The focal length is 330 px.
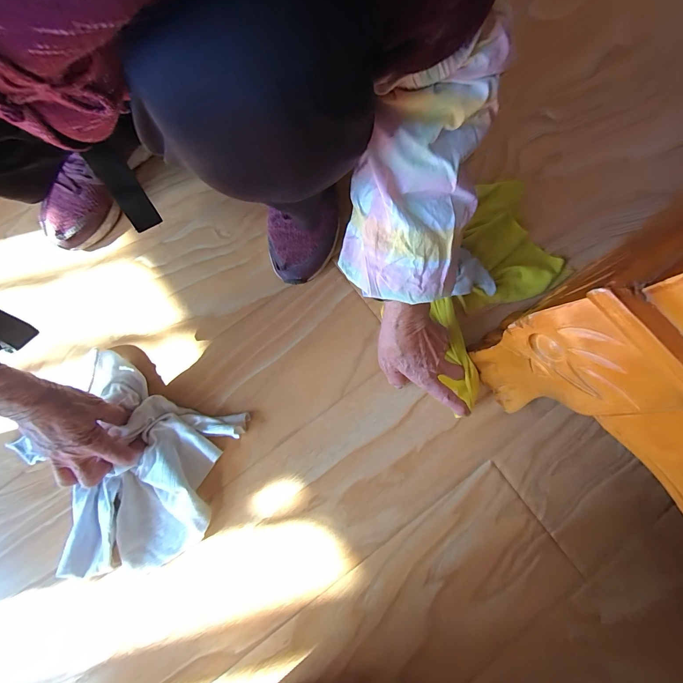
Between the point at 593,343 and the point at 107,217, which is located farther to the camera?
the point at 107,217

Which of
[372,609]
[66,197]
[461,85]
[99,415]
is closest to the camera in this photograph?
[461,85]

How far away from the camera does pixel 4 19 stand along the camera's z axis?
10.4 centimetres

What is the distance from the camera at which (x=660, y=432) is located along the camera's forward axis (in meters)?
0.226

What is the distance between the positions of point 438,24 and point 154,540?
21.26 inches

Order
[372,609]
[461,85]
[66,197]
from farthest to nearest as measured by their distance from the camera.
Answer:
[66,197] → [372,609] → [461,85]

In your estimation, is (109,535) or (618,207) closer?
(109,535)

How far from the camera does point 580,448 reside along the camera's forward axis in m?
0.428

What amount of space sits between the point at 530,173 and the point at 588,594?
1.809 ft

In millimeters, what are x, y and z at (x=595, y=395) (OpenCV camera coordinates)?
(184, 39, 250)

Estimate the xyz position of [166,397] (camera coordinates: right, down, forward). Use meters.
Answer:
(-0.225, 0.071, 0.421)

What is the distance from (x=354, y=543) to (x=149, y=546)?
250 mm

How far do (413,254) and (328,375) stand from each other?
0.709ft

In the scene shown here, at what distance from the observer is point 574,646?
390mm

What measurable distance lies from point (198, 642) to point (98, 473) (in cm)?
22.8

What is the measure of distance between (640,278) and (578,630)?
0.429 m

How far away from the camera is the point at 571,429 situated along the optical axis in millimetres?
430

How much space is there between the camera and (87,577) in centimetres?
38.6

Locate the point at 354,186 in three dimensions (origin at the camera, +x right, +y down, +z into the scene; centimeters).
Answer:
(1.1, -13.8, 29.7)

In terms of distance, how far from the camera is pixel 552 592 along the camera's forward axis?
39.9 cm

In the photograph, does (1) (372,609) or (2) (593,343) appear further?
(1) (372,609)

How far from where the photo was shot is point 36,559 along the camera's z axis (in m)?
0.410

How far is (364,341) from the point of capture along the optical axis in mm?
449
